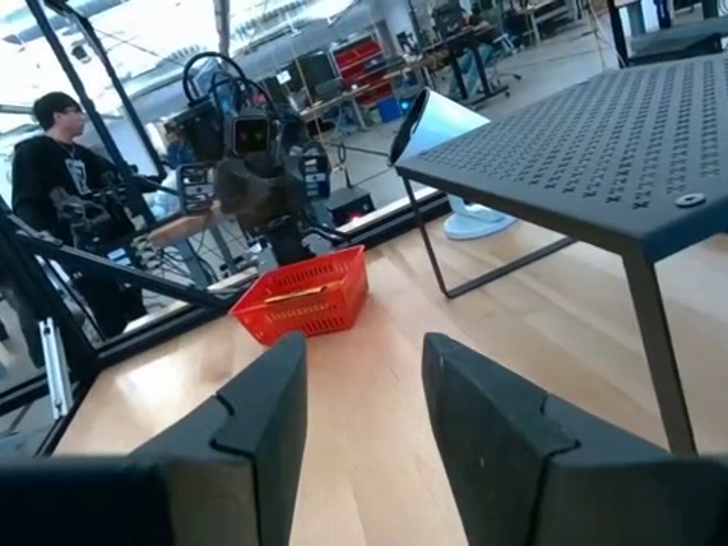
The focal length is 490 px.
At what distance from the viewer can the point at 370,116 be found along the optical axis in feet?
13.365

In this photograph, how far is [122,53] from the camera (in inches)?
123.31

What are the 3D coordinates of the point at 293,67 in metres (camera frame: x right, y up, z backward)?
(-0.552, 1.594, -3.779)

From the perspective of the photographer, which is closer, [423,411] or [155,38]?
[423,411]

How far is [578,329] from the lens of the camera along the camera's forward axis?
405 mm

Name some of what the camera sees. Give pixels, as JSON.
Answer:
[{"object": "person", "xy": [56, 152]}]

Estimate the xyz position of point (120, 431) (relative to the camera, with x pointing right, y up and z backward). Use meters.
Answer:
(-0.274, -0.178, -0.532)

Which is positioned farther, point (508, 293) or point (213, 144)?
point (213, 144)

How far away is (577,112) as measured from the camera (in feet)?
1.269

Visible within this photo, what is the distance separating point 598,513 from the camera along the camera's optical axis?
0.174ft

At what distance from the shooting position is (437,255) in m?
0.648

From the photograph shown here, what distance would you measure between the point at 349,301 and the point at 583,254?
0.244m

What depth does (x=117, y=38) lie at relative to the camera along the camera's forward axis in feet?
10.162

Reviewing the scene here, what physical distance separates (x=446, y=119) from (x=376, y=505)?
443 millimetres

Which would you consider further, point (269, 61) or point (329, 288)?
point (269, 61)

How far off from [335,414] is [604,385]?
0.674 feet

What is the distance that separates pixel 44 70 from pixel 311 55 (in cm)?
188.1

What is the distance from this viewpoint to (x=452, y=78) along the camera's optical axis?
423.7 centimetres
